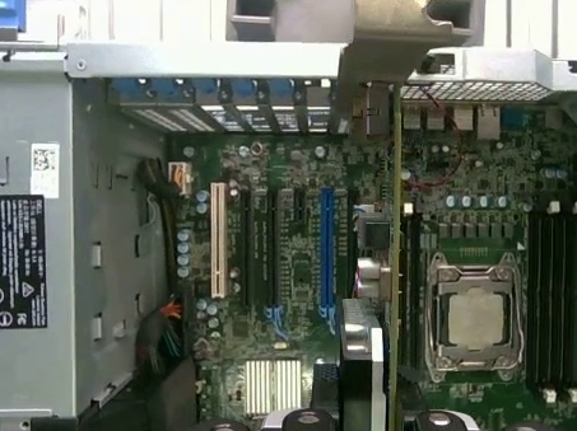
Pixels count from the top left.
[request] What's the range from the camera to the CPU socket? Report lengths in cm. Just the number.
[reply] 39.0
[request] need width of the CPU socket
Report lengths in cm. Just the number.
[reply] 7.5
